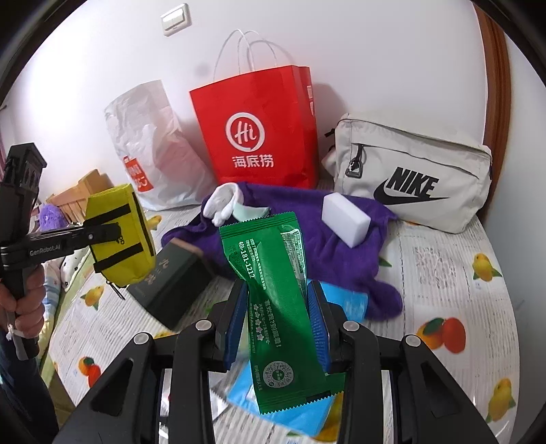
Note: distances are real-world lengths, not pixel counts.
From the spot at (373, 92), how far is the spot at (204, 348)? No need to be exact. Taking depth into account, the spot at (373, 92) and the spot at (204, 348) are 52 centimetres apart.
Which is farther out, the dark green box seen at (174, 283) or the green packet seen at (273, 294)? Ranking the dark green box seen at (174, 283) and the green packet seen at (273, 294) by depth, the farther comes out as the dark green box.
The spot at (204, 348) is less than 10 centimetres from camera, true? Yes
